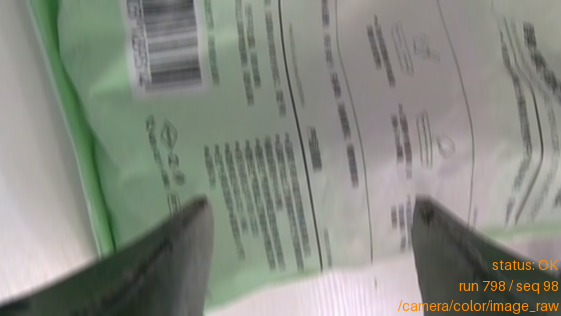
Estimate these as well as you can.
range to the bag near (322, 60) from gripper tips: 4 inches
